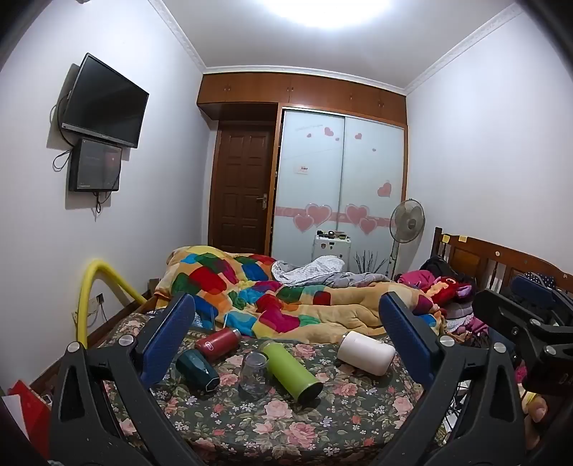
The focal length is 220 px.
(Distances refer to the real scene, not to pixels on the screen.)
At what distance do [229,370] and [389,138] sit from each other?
2.64 m

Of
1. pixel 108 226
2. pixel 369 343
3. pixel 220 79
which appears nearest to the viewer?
pixel 369 343

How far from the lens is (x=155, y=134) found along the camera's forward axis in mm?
1531

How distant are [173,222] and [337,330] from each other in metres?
1.99

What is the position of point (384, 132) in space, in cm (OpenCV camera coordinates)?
(113.7, -115.1, 221.2)

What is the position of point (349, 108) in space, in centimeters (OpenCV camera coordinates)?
(71.1, -138.7, 215.8)

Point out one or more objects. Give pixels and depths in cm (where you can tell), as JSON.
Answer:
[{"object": "green bottle", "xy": [289, 371], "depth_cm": 38.9}, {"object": "television", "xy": [104, 102]}, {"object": "white flask", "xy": [365, 353], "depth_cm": 43.3}, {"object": "dark teal cup", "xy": [197, 369], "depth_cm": 35.8}, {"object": "patchwork quilt", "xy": [250, 287], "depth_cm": 110.1}, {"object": "clear glass cup", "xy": [253, 373]}]

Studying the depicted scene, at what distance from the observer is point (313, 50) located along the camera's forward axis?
5.443 ft

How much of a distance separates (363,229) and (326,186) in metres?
0.63

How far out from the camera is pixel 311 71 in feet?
6.75

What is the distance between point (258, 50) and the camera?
5.637 ft

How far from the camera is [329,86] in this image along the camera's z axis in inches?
83.44

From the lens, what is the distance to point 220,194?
293.1cm

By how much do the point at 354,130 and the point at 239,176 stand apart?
5.280 ft

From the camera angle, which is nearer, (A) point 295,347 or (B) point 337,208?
(A) point 295,347

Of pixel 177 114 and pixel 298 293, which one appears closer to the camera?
pixel 298 293

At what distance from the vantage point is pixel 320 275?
1.15 meters

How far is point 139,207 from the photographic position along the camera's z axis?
147.7 centimetres
